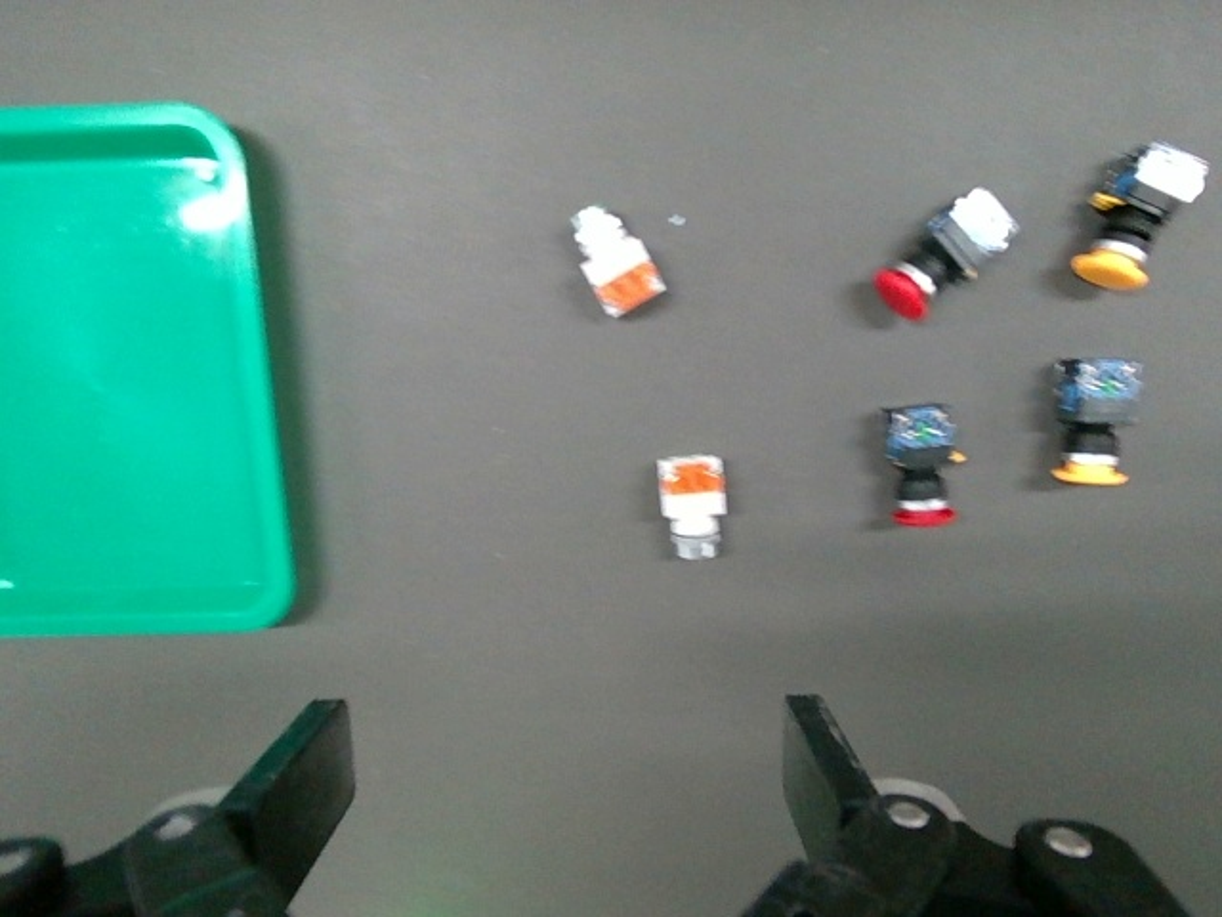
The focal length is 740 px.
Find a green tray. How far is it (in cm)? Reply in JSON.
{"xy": [142, 491], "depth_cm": 50.3}
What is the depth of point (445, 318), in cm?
47.9
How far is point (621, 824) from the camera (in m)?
0.542
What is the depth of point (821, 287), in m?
0.469
